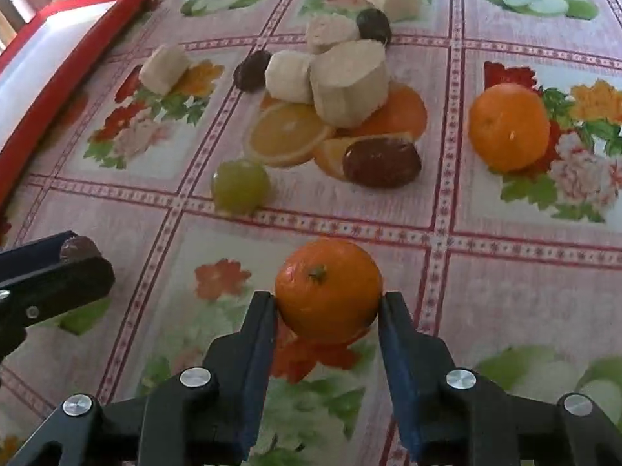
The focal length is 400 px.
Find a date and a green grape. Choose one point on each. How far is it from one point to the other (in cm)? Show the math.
Date: pixel (76, 249), depth ≈ 14.6 cm
Green grape: pixel (241, 184), depth ≈ 16.1 cm
Gap in the image plane ≈ 7.7 cm
Depth gap = 16.1 − 14.6 = 1.5 cm
Total distance = √(gap in the image plane² + depth gap²) = √(7.7² + 1.5²) = 7.8 cm
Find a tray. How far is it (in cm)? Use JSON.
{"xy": [23, 133], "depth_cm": 22.1}
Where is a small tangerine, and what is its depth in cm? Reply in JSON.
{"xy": [328, 291], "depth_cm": 10.8}
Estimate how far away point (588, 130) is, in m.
0.157
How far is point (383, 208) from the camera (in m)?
0.161
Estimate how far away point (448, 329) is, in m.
0.130
